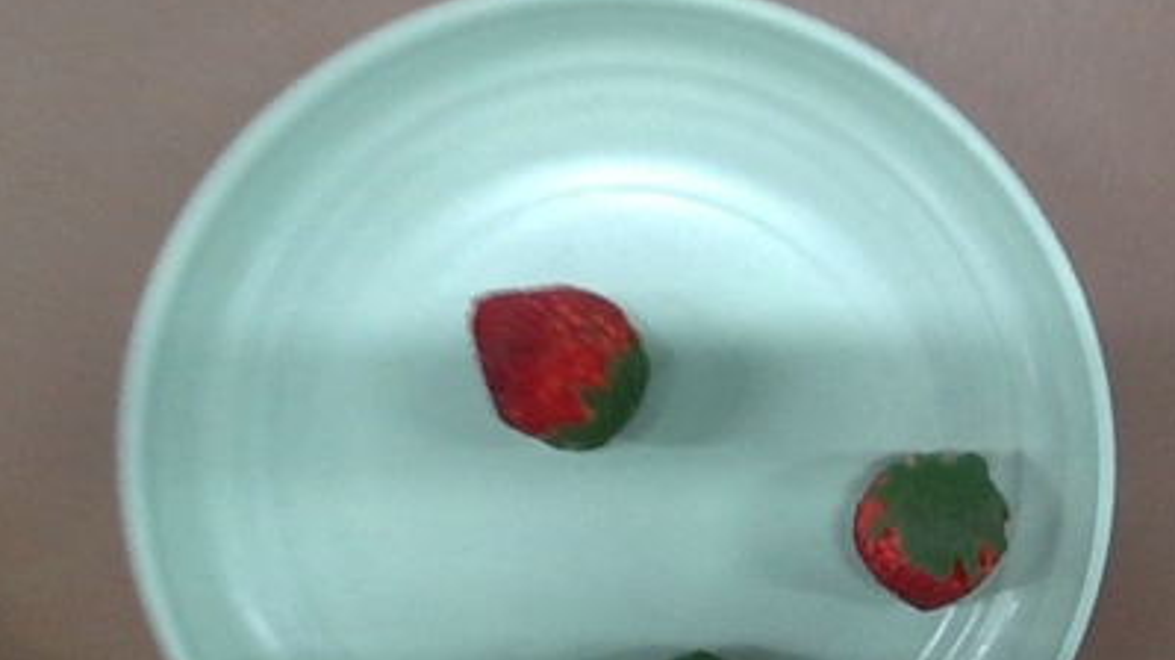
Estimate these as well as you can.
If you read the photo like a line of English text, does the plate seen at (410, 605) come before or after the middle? Before.
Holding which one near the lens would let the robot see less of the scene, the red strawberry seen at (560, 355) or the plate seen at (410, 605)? The plate.
